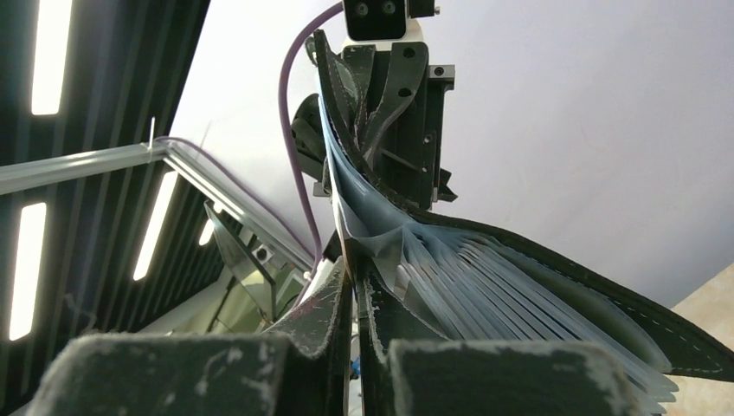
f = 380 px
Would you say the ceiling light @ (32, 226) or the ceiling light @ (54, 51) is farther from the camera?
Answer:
The ceiling light @ (32, 226).
